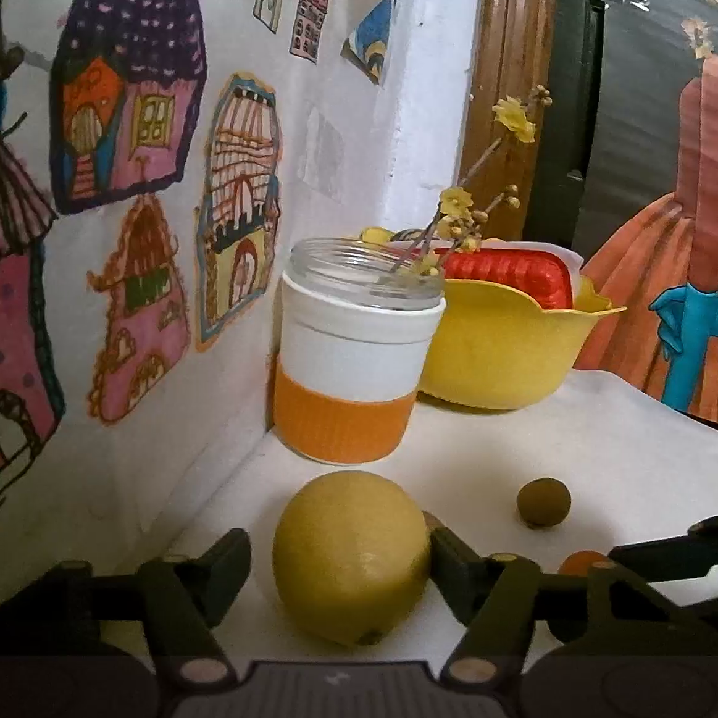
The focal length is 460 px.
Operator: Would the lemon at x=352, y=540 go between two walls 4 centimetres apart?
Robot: no
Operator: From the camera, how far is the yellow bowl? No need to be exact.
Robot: Somewhere near 27 centimetres.
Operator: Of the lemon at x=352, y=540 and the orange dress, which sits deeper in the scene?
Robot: Farther: the orange dress
